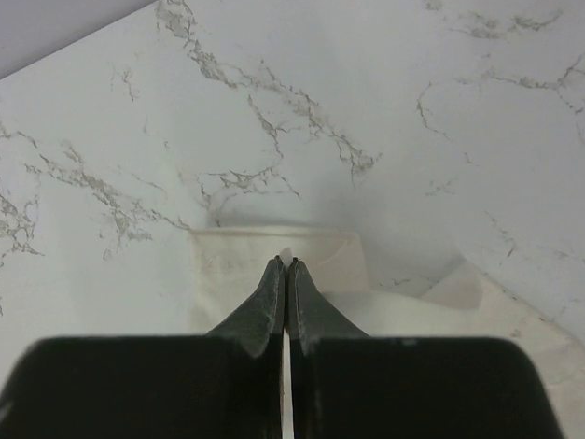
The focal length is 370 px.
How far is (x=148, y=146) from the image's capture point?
0.671 ft

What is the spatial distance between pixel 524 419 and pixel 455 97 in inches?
6.92

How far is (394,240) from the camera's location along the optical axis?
0.594ft

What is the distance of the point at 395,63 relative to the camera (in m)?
0.181

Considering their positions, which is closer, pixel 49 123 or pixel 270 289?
pixel 270 289

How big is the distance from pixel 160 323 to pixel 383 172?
0.146 m

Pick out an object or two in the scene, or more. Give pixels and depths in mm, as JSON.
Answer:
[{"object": "shirt", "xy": [239, 265], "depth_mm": 194}]

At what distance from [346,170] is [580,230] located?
11.1cm

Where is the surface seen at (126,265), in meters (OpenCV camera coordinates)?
(-0.094, 0.026, 0.207)

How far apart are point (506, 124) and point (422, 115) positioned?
0.128 ft

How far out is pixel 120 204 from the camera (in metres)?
0.207

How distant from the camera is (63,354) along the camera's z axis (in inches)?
1.33

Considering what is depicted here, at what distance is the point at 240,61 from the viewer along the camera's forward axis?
0.641 ft

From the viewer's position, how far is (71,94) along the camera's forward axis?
21.4cm

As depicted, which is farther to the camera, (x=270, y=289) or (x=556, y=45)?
(x=556, y=45)

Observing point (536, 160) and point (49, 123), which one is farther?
point (49, 123)

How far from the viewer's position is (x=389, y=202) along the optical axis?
18.1 cm

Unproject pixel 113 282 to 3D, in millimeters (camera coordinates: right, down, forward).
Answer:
(-103, 36, 208)
